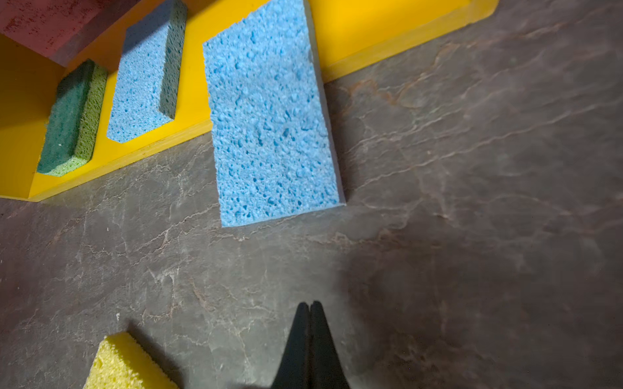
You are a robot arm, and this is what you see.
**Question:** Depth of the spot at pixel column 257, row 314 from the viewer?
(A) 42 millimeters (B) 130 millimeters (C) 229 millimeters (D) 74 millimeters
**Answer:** B

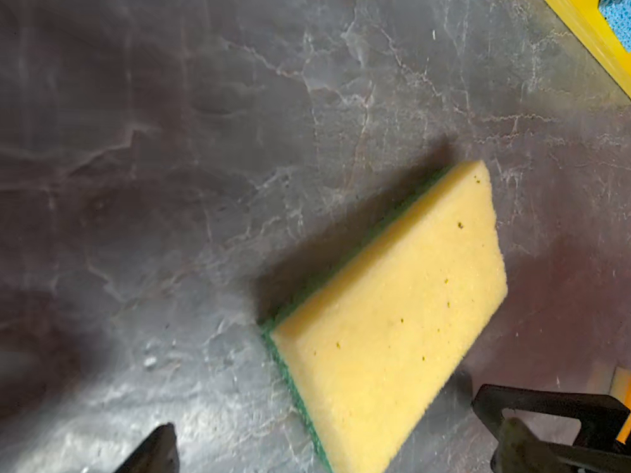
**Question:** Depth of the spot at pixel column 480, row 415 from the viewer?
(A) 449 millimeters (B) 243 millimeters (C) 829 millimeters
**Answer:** B

